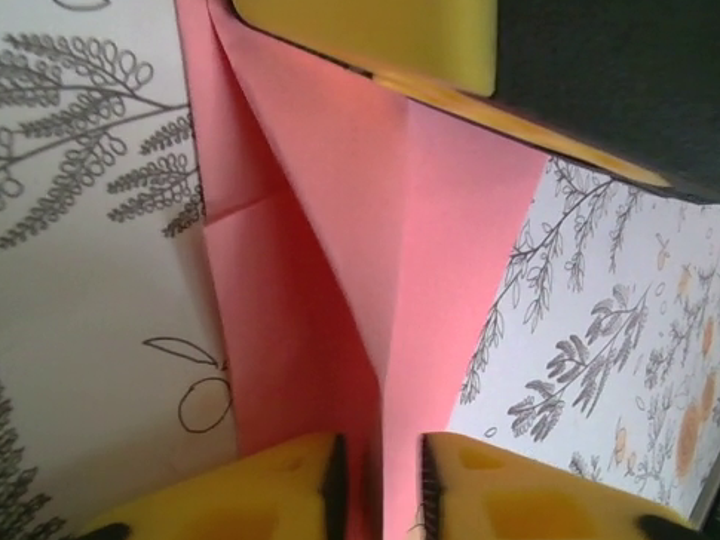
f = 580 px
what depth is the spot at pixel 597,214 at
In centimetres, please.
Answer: 17.9 centimetres.
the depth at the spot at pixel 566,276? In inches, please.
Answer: 6.6 inches.
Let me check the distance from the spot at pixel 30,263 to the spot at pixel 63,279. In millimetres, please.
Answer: 4 millimetres.
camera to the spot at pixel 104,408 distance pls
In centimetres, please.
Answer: 7.3 centimetres.
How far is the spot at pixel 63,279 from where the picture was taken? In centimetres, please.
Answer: 6.7 centimetres.
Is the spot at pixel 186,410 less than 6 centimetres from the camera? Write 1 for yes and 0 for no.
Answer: 0
